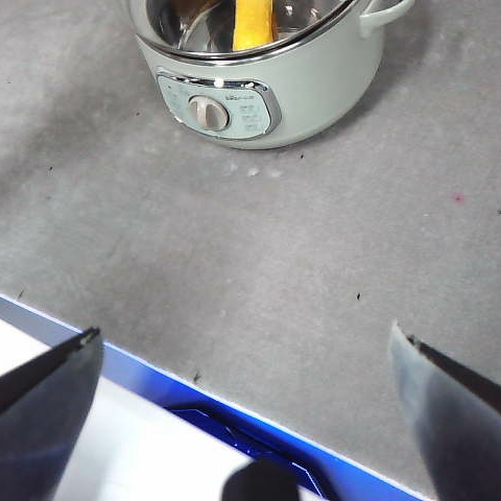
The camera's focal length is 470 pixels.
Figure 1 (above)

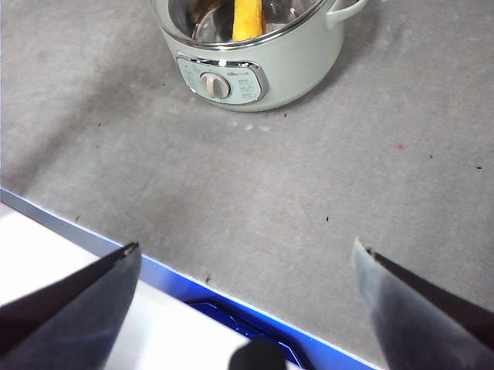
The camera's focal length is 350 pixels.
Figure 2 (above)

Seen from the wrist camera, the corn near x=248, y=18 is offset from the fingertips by 0.6 cm left.
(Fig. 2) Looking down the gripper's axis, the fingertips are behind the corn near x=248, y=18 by 40.5 cm.
